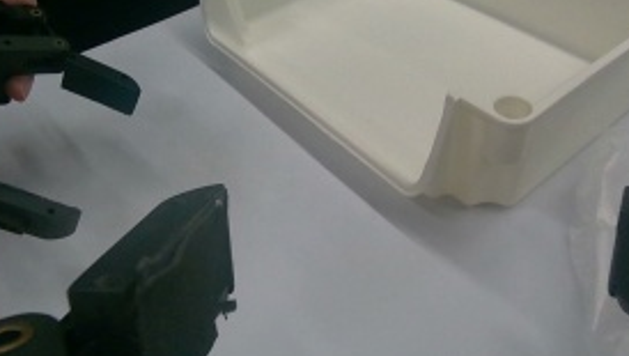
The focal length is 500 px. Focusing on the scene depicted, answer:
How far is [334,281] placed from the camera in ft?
0.818

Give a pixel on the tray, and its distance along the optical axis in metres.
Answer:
(444, 129), 0.217 metres

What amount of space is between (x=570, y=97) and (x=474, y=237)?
0.283 feet

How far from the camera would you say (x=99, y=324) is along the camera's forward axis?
67mm

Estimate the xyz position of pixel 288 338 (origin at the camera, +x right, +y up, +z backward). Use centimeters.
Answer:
(-1.1, -7.4, -23.3)

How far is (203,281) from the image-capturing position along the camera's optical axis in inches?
3.27

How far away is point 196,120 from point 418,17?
0.195 m

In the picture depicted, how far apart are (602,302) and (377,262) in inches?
4.16

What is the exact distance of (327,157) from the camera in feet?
1.008

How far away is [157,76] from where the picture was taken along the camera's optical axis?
39.2cm

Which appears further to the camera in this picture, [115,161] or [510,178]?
[115,161]

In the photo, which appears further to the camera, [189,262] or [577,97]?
[577,97]

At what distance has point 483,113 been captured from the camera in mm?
196

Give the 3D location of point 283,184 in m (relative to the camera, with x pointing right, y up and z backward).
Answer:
(-0.017, -0.004, -0.298)

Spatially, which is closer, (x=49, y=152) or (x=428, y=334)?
(x=428, y=334)

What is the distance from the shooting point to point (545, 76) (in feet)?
1.087

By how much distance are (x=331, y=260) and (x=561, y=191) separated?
132 millimetres

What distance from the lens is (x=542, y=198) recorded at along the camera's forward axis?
0.854 feet
